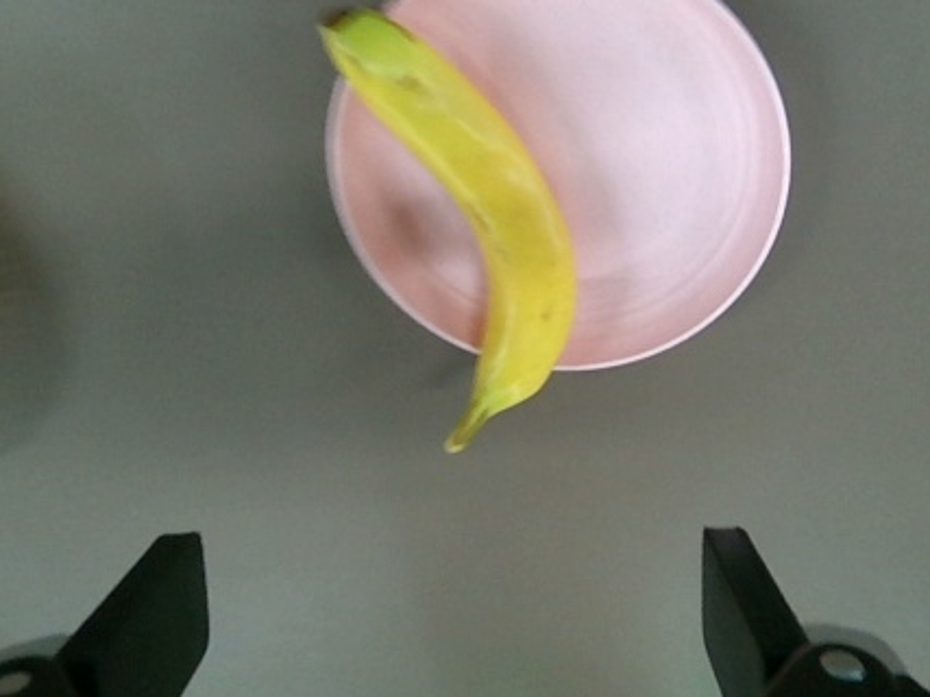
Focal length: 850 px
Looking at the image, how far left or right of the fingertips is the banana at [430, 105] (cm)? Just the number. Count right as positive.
-1.9

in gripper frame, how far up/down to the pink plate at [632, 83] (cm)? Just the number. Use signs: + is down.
-10.2

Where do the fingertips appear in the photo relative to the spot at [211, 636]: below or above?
above

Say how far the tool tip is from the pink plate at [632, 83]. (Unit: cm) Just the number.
24.4

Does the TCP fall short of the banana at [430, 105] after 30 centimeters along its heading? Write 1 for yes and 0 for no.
0

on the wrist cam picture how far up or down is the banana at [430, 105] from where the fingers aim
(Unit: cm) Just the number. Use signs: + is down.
-9.2

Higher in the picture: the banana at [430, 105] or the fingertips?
the banana at [430, 105]

